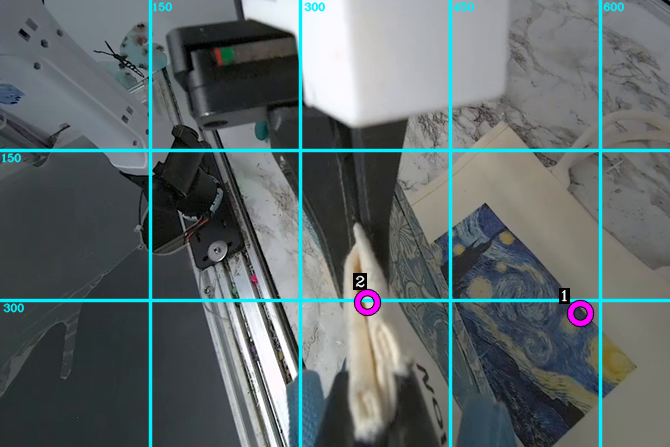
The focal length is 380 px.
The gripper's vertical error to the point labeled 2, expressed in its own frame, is 0.016 m up.
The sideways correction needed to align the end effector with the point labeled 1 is 0.245 m right.
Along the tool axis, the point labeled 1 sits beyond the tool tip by 0.262 m.
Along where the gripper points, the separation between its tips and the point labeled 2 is 0.014 m.
